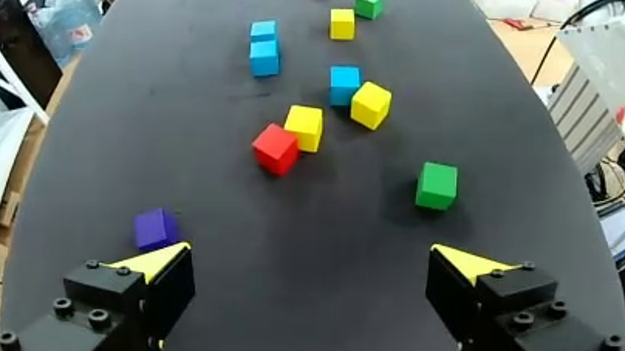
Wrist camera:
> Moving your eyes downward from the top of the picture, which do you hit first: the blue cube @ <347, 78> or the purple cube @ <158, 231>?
the blue cube
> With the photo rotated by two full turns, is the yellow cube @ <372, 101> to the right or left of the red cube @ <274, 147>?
right
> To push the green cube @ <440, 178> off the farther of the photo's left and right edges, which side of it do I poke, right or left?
right
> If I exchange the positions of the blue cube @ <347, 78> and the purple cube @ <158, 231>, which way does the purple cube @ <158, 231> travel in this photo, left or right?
right
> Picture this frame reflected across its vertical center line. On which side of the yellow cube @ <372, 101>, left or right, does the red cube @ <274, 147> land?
right
